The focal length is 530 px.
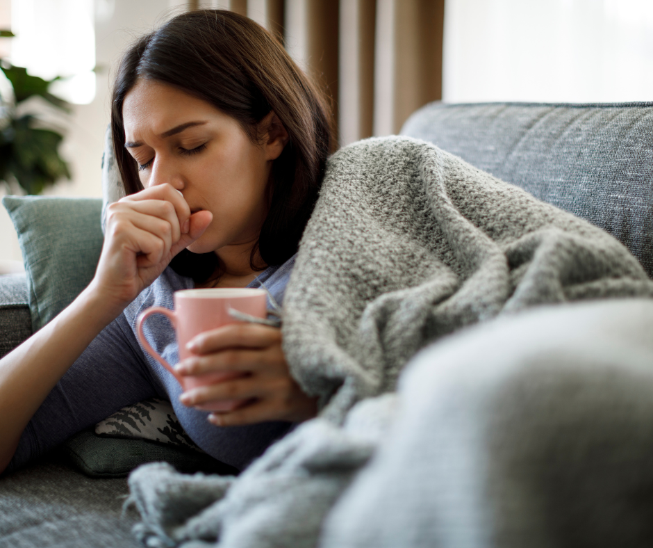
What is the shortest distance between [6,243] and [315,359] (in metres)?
2.99

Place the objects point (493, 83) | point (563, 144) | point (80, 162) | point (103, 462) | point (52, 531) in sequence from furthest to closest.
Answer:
1. point (80, 162)
2. point (493, 83)
3. point (563, 144)
4. point (103, 462)
5. point (52, 531)

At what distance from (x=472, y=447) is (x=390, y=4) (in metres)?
1.74

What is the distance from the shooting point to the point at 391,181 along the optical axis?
75 centimetres

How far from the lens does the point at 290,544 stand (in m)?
0.35

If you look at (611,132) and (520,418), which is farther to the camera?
(611,132)

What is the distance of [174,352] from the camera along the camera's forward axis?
0.76 m

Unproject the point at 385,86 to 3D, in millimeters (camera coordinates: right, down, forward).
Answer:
(206, -649, 1824)

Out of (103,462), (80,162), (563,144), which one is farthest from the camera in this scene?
(80,162)

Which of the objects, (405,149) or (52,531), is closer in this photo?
(52,531)

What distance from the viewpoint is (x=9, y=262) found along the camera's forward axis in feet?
6.47

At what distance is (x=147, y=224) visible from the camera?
2.19 ft

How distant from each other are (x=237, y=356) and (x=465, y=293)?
0.79ft

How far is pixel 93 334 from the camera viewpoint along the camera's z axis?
72 cm

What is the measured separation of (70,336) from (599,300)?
25.2 inches

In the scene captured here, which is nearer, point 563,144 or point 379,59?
point 563,144

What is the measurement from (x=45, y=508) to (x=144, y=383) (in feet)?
0.85

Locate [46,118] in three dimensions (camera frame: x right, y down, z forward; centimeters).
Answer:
(-148, -82, 279)

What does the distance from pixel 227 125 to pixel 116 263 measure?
0.86ft

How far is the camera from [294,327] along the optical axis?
50 centimetres

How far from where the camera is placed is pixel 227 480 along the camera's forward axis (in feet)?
1.61

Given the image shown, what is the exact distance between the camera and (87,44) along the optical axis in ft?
9.06

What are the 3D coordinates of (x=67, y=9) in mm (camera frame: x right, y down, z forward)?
(-1352, -1378, 2742)
